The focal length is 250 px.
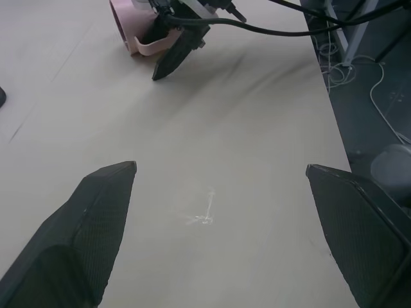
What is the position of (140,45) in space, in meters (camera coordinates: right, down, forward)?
(-0.081, -0.136, 0.314)

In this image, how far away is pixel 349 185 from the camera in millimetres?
75

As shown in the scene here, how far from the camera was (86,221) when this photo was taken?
0.202ft

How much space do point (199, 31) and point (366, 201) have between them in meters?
0.254

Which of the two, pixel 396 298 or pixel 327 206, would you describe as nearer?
pixel 396 298

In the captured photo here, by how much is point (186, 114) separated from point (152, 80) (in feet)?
0.241

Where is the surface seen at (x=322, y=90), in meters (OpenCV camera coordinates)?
(0.142, -0.078, 0.306)

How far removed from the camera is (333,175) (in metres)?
0.084

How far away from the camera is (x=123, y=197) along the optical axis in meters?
0.085

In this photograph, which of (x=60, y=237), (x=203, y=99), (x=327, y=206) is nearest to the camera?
(x=60, y=237)

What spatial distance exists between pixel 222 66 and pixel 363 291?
11.75 inches

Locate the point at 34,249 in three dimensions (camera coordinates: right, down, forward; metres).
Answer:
(-0.038, 0.021, 0.055)

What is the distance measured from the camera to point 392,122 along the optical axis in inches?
38.32

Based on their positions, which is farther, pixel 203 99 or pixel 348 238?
pixel 203 99

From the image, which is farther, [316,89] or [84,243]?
[316,89]

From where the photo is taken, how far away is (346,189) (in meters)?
0.075

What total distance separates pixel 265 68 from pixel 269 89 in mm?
34

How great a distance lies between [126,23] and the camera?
0.302m

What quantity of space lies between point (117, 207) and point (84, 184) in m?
0.013

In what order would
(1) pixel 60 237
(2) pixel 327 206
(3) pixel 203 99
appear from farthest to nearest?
(3) pixel 203 99
(2) pixel 327 206
(1) pixel 60 237

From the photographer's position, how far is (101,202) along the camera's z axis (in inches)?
2.69

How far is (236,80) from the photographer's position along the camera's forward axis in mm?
312
